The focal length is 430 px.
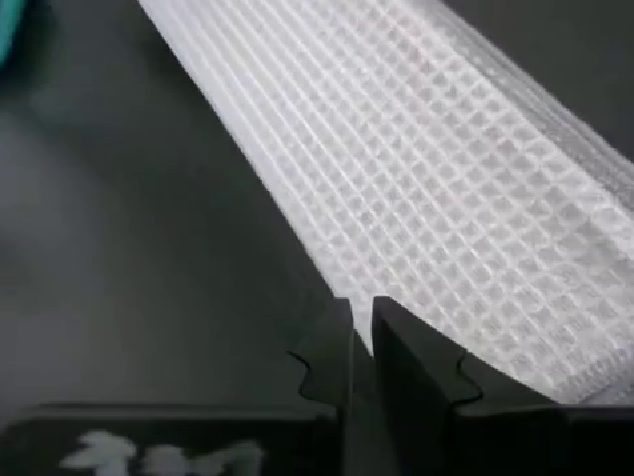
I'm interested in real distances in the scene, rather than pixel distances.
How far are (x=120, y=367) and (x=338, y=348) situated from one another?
0.550 ft

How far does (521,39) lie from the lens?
0.171 meters

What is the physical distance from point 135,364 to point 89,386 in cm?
2.9

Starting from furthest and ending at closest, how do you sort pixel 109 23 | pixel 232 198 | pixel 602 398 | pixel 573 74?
1. pixel 109 23
2. pixel 232 198
3. pixel 573 74
4. pixel 602 398

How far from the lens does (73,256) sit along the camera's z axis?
0.232 m

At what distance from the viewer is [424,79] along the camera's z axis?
0.582 ft

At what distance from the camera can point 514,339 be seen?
14.2 cm

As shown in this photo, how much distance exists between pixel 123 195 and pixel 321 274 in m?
0.124

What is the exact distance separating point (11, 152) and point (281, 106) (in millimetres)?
195

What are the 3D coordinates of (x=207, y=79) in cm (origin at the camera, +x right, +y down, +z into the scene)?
(-5.5, -8.0, 21.7)

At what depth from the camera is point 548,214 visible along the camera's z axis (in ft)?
0.485

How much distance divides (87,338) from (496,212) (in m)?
0.200

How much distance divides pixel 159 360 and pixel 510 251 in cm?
15.7

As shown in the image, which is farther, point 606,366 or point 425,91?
point 425,91

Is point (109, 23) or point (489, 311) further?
point (109, 23)

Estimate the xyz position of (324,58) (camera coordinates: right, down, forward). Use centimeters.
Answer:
(0.3, -8.2, 19.6)

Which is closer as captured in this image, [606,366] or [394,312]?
[394,312]

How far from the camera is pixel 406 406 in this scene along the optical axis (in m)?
0.076

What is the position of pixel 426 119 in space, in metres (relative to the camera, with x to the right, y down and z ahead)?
(0.044, -0.048, 0.173)

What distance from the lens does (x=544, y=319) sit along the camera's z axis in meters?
0.140

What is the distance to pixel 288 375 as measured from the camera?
65mm

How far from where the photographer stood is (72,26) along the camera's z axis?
0.283 meters

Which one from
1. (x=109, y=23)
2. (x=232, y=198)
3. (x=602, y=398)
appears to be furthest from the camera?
(x=109, y=23)
